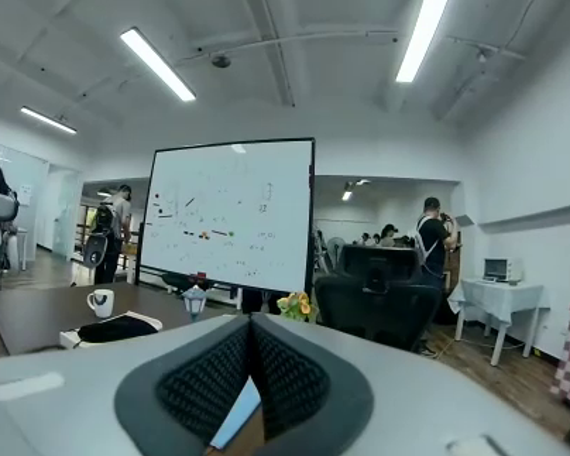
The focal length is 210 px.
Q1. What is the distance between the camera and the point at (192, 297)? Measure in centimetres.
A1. Maybe 59.2 centimetres.

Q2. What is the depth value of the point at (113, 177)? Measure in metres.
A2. About 3.813 metres from the camera.

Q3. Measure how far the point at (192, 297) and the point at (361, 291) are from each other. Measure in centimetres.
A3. About 63.8 centimetres, straight-line.

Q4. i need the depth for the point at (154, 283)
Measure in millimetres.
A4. Maybe 3477 millimetres.

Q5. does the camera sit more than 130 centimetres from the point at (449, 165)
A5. Yes.

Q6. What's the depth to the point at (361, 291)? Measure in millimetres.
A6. Looks like 841 millimetres.

